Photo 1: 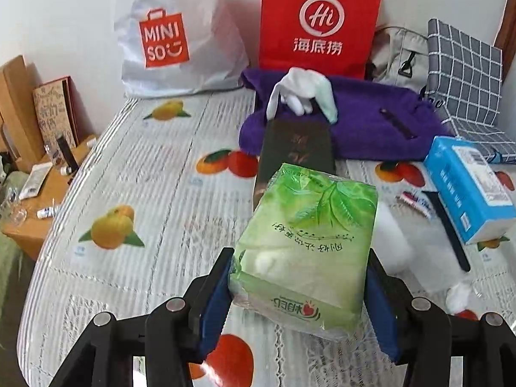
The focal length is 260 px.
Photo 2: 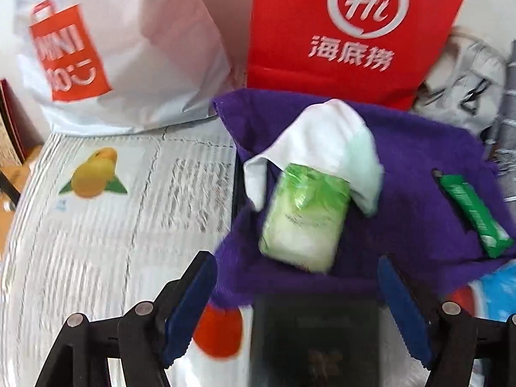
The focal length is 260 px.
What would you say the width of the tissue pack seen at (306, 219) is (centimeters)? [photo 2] Approximately 5.9 cm.
